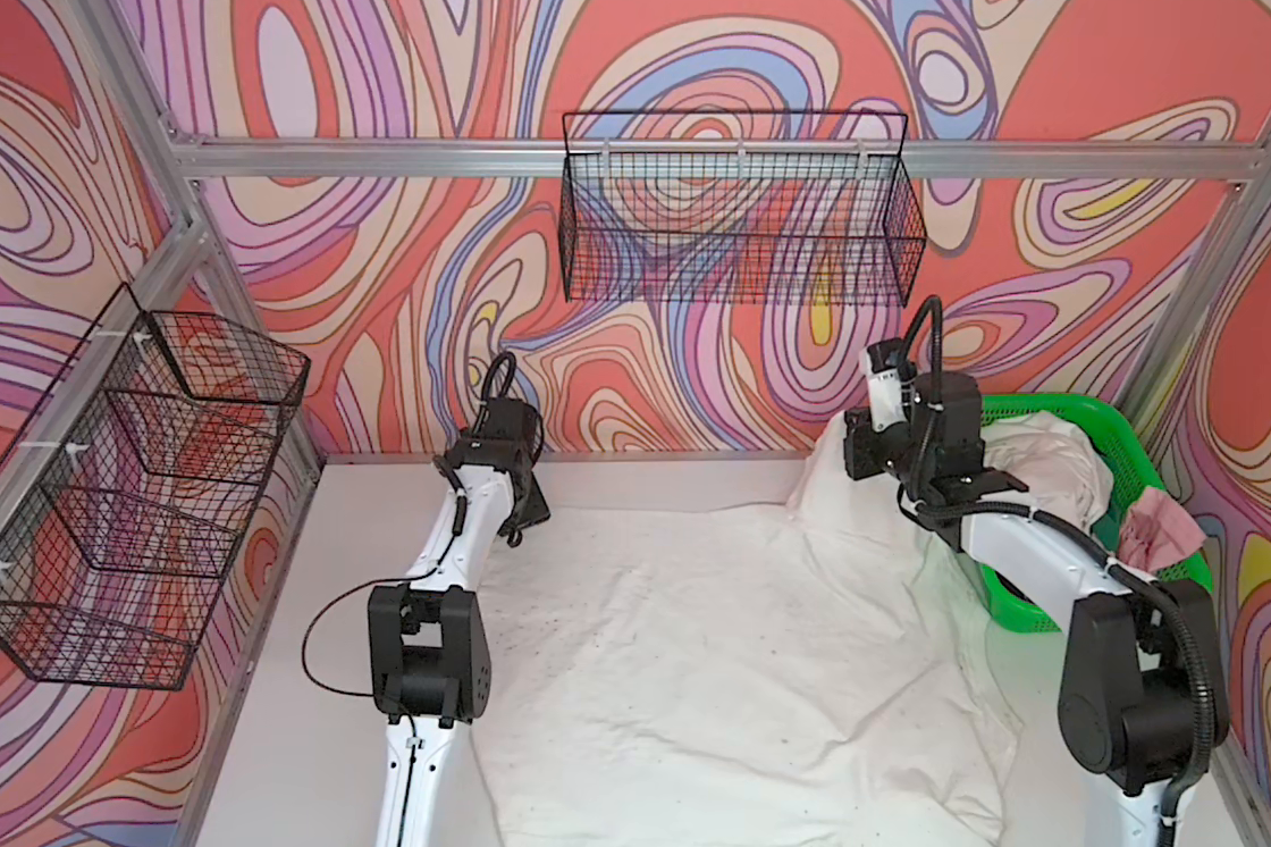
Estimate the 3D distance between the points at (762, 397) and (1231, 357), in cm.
59.3
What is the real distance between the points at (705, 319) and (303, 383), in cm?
50.8
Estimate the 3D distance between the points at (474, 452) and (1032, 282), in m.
0.741
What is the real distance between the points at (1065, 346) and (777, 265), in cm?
43.0
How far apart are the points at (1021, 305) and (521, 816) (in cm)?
89.2
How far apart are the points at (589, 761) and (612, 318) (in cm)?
57.2
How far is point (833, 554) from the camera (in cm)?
108.4
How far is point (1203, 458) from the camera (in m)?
1.064
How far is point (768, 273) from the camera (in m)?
1.069
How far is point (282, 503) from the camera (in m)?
1.207
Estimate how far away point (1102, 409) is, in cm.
119.4
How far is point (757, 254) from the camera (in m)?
1.053
